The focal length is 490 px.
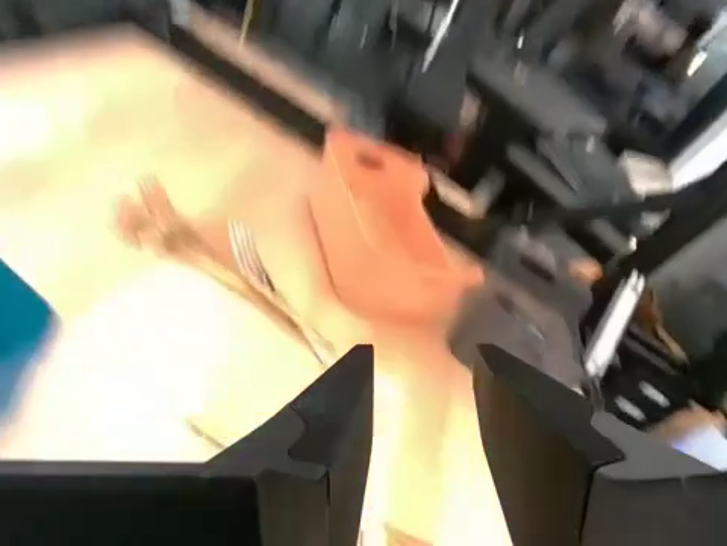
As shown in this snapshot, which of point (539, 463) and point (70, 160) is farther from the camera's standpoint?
point (70, 160)

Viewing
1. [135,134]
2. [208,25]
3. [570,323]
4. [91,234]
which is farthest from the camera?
[208,25]

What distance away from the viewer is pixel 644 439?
0.207 ft

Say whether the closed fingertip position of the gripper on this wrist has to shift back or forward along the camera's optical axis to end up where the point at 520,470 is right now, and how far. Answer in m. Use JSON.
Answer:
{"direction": "back", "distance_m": 0.031}

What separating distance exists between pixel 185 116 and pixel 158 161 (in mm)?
106

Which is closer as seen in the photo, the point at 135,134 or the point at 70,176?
the point at 70,176

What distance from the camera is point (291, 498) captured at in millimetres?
42

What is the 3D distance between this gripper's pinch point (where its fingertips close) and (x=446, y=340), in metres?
0.419

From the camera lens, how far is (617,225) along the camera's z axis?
2.994 ft

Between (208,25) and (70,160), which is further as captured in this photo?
(208,25)

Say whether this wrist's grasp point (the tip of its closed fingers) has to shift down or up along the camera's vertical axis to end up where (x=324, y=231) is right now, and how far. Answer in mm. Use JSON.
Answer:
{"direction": "up", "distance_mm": 63}

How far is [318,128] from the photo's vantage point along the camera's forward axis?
69.1cm

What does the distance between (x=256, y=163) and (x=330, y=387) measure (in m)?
0.526

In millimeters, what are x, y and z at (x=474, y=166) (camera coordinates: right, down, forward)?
(231, -221, 1013)

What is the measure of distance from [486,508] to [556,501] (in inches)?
14.28

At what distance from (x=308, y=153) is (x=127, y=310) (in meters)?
0.366

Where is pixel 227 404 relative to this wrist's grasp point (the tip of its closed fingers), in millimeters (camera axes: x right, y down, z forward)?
(-105, 69, 226)

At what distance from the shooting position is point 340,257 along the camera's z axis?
1.558ft

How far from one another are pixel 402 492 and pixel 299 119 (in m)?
0.508

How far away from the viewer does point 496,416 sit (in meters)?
0.089

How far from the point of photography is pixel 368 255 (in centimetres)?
43.1

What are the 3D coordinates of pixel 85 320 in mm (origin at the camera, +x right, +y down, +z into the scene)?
(-182, 31, 325)

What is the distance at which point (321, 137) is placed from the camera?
26.66 inches

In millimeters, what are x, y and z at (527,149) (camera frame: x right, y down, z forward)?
(334, -250, 985)

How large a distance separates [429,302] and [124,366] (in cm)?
27.6

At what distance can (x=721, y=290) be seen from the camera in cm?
116.1

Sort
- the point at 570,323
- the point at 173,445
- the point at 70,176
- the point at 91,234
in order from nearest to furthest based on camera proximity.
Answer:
the point at 173,445 < the point at 91,234 < the point at 70,176 < the point at 570,323
